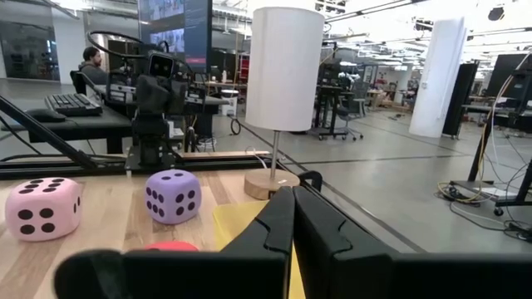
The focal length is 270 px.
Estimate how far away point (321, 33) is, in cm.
55.6
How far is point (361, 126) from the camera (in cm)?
592.8
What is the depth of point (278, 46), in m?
0.530
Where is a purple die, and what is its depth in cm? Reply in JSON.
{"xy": [172, 192], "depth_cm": 48.4}
